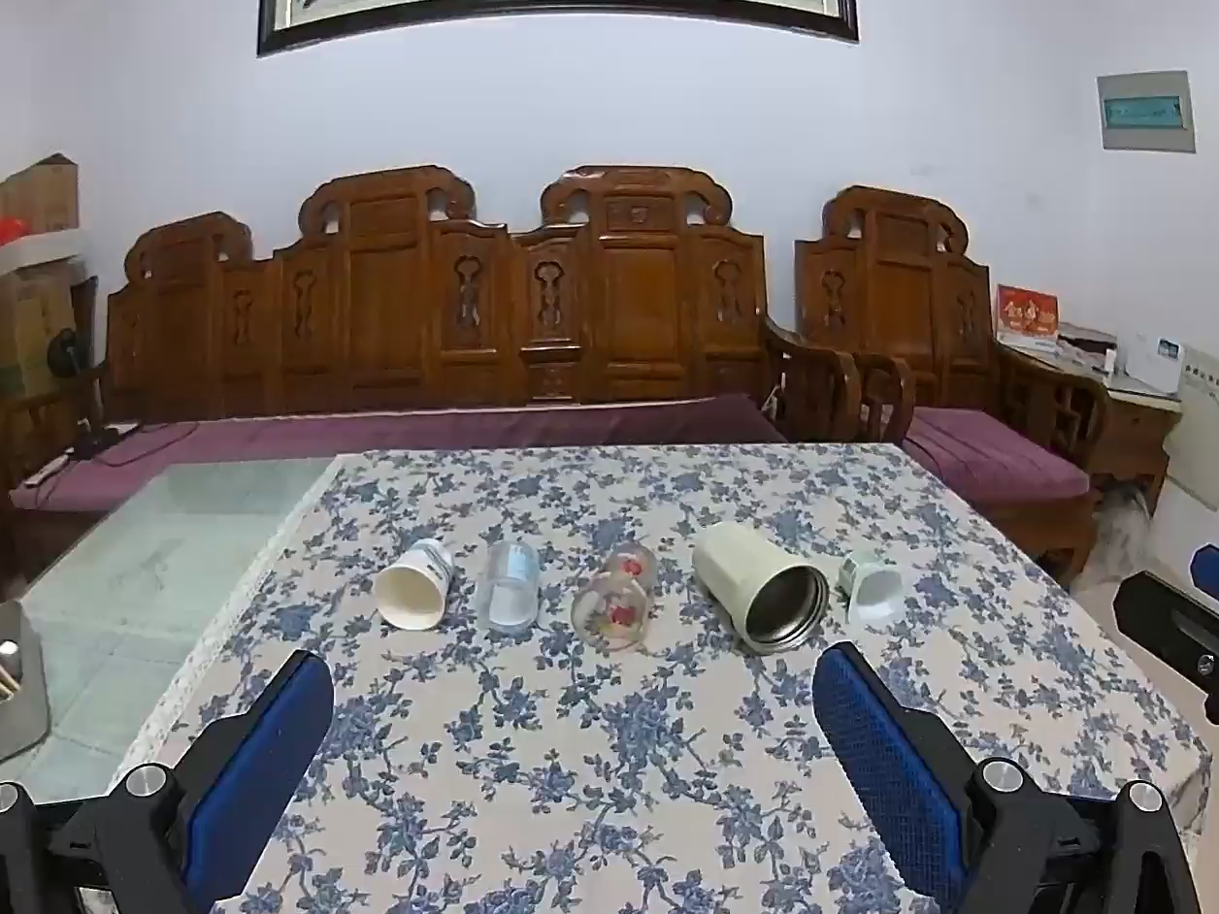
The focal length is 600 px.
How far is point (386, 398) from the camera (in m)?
1.60
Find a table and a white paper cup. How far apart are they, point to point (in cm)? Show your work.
Table: pixel (476, 841), depth ≈ 34.2 cm
White paper cup: pixel (413, 582), depth ≈ 54.1 cm
Gap across the image ≈ 16.8 cm
Depth gap = 54.1 - 34.2 = 19.9 cm
Total distance = √(gap across the image² + depth gap²) = √(16.8² + 19.9²) = 26.0 cm
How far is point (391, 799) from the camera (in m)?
0.37
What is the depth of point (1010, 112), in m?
1.32
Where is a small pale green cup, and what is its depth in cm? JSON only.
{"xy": [873, 587], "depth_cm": 54.5}
